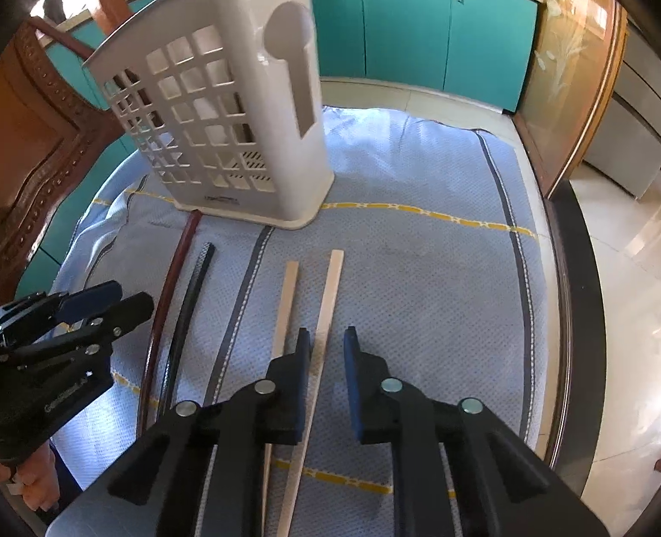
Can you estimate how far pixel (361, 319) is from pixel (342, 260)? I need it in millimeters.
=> That's roughly 36 millimeters.
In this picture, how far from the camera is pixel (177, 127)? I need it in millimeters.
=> It's roughly 112 millimeters from the lens.
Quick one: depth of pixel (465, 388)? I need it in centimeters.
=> 10.5 centimeters.
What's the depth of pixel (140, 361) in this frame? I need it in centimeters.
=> I'd estimate 12.7 centimeters.
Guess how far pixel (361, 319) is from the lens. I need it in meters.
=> Close to 0.131 meters.
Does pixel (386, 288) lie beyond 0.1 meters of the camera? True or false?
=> true
